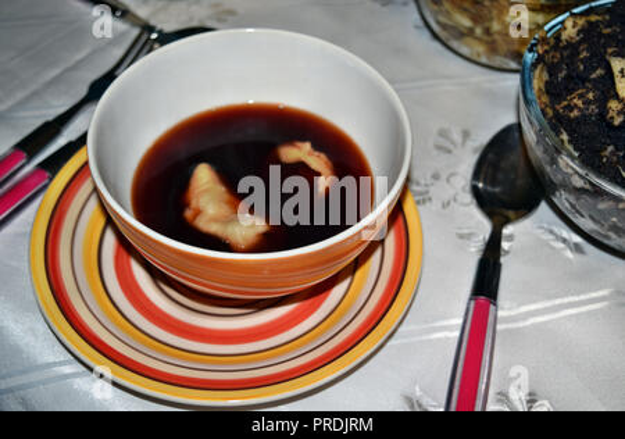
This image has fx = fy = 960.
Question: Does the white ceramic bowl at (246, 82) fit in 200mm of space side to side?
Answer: Yes

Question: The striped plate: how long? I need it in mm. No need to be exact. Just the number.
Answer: 162

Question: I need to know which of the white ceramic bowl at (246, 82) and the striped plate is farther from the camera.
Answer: white ceramic bowl

